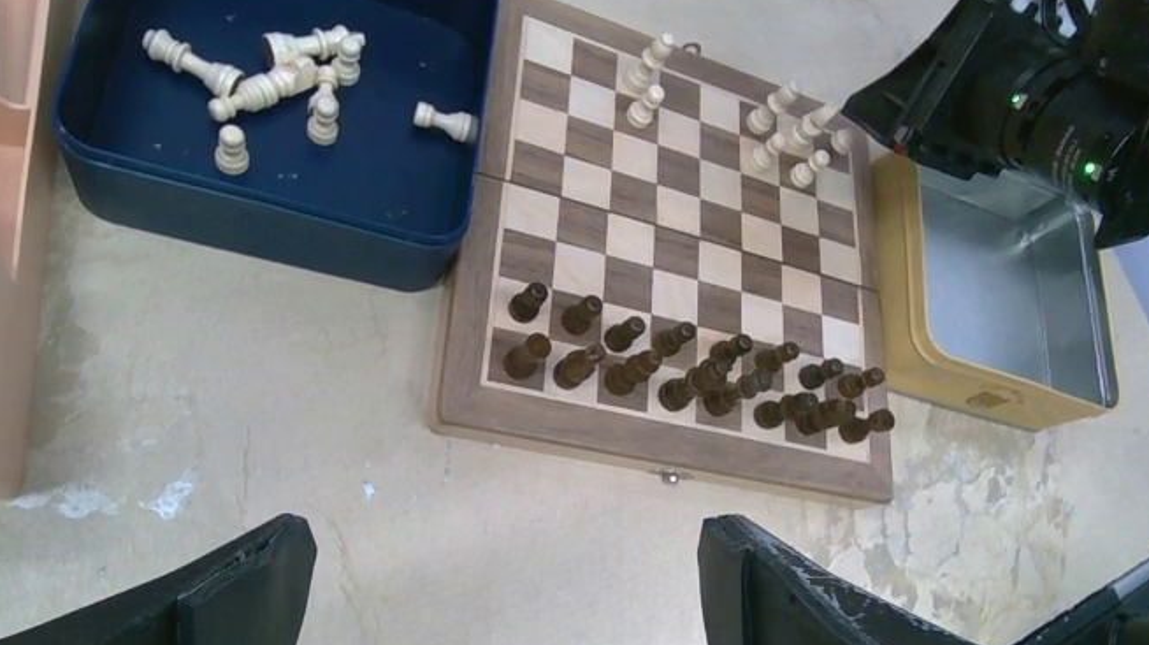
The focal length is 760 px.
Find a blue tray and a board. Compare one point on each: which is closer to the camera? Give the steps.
Blue tray: pixel (292, 208), depth ≈ 34.3 cm
Board: pixel (633, 217), depth ≈ 45.0 cm
Depths: 34.3 < 45.0
Closer: blue tray
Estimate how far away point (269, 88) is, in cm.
39.6
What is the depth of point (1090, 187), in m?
0.348
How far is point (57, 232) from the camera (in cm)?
35.2
